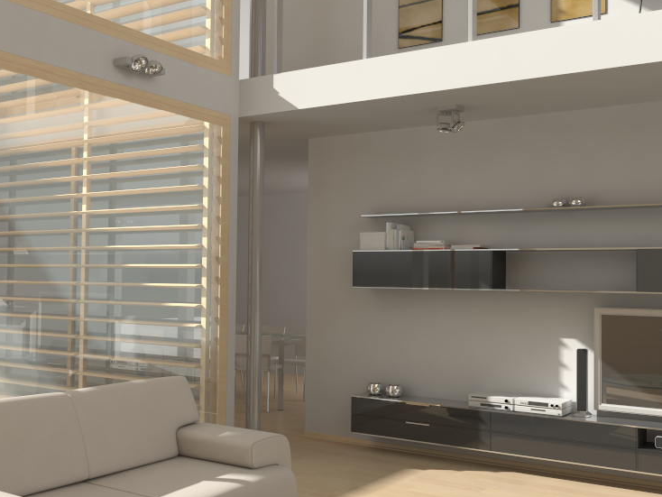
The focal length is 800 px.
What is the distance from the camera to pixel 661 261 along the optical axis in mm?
5447

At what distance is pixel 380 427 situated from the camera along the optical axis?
6484 mm

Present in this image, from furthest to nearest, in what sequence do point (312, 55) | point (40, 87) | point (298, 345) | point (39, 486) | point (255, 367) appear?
1. point (298, 345)
2. point (312, 55)
3. point (255, 367)
4. point (40, 87)
5. point (39, 486)

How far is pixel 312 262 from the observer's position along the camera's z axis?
7243mm

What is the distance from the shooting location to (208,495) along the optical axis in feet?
12.0

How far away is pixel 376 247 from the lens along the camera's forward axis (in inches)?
259

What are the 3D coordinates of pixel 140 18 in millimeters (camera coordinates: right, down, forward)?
(-1309, -1579, 5435)

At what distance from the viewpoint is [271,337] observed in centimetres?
848

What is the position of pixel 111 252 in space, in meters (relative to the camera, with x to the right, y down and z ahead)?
(-1.44, 0.02, 5.18)

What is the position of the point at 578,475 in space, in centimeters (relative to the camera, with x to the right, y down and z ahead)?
(180, 166, 594)

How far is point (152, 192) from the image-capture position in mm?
5520

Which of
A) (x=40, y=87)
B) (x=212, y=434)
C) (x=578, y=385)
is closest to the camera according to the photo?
(x=212, y=434)

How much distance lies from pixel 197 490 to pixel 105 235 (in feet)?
6.75

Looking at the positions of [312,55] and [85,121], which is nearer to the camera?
[85,121]

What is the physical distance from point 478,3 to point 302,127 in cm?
173

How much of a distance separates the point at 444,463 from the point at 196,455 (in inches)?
102

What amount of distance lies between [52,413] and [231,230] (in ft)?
8.98

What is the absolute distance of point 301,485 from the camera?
18.0ft

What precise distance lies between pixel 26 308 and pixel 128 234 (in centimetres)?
94

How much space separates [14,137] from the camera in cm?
455

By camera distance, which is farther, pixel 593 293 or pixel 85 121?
pixel 593 293

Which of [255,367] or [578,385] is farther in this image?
[255,367]

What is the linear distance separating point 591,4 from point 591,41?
1.27 m
